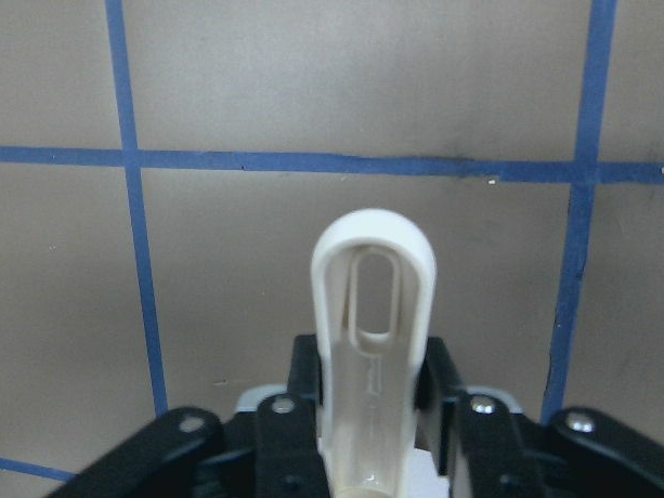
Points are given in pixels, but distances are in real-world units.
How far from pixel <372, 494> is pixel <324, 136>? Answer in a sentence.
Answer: That's roughly 16.7 cm.
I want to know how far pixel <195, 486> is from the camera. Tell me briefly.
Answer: About 9.8 cm.
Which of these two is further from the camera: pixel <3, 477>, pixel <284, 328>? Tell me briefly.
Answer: Looks like pixel <3, 477>.
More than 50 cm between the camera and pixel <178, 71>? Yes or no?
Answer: no
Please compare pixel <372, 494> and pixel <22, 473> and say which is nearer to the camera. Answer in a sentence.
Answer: Pixel <372, 494> is the nearer one.
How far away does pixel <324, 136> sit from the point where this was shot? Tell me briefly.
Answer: 25.7 cm or so.
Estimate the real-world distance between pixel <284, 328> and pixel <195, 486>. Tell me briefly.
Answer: Close to 19.1 cm.
